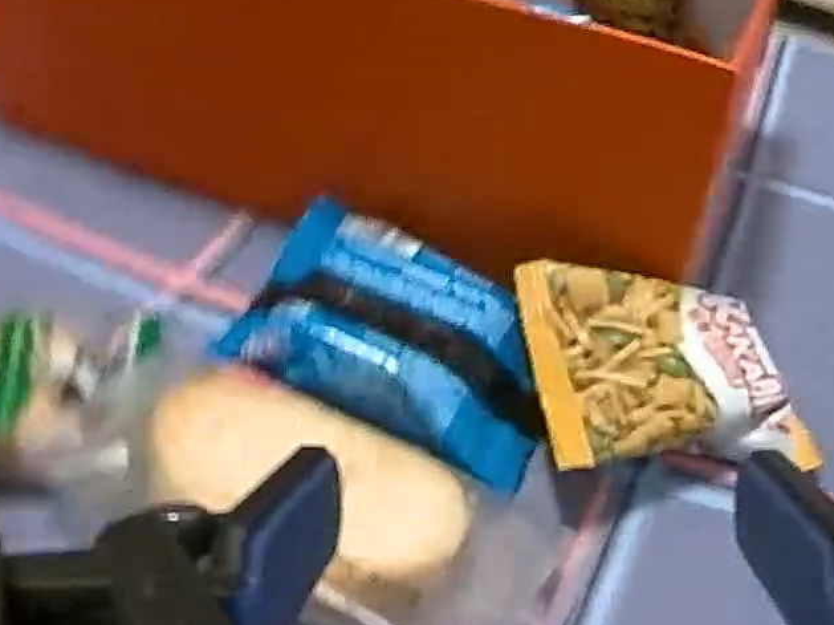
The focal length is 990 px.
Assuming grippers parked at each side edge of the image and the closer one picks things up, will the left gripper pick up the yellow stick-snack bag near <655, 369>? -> No.
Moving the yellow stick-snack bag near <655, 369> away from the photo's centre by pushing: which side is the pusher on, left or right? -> Left.
